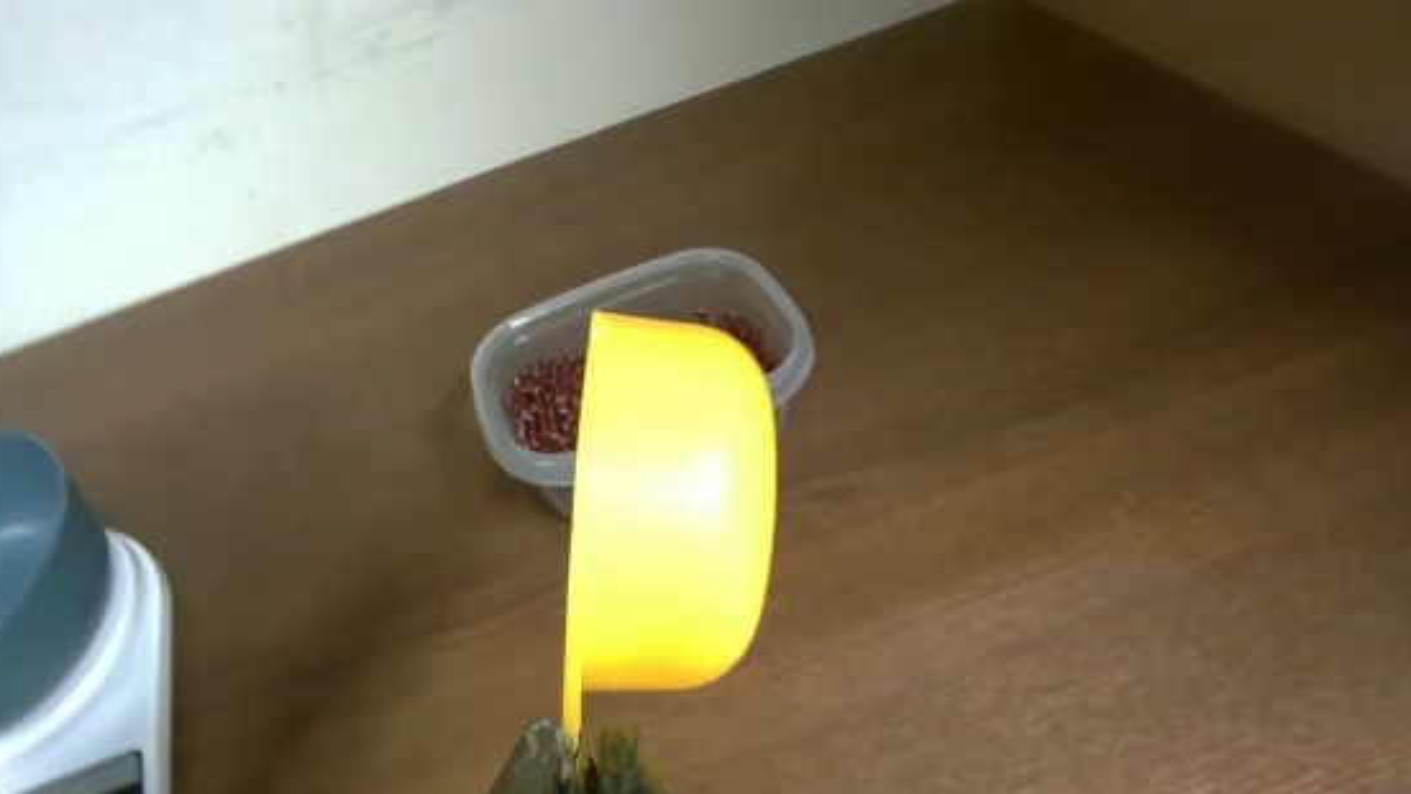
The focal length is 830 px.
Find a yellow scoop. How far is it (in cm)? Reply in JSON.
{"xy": [674, 475], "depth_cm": 9.4}
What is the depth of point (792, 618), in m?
0.380
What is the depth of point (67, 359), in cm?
64.1
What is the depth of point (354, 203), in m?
0.672
